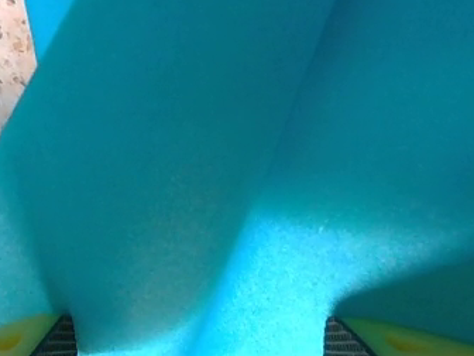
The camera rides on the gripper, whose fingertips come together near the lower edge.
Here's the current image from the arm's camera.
The distance from the fingertips to the blue paper at pixel [201, 192] is 3 cm.
